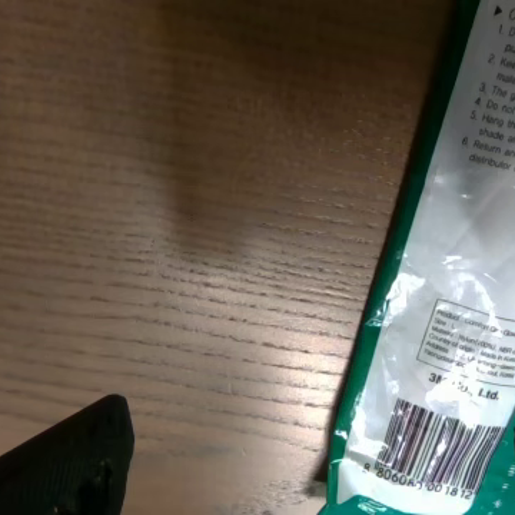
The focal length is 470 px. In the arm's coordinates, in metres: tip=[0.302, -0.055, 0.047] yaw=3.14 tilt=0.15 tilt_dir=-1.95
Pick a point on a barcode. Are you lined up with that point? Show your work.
Barcode: pixel (438, 451)
Spot straight below the gripper: (309, 312)
Offset right in the picture: about 0.042 m
Offset up in the picture: about -0.046 m
Picture right, in the arm's axes = (cos(yaw), sin(yaw)) = (cos(3.14), sin(3.14)) = (-1.000, 0.002)
Picture up, in the arm's axes = (-sin(yaw), cos(yaw)) = (-0.002, -1.000)
Move = offset right * picture right + offset up * picture up = 0.042 * (-1.000, 0.002) + (-0.046) * (-0.002, -1.000) = (-0.042, 0.046) m
Target = tip + move = (0.302, -0.055) + (-0.042, 0.046) = (0.260, -0.009) m
Distance to move = sqrt((-0.042)^2 + 0.046^2) = 0.062 m
Lined up (within 0.02 m)? 0.062 >= 0.02, so no
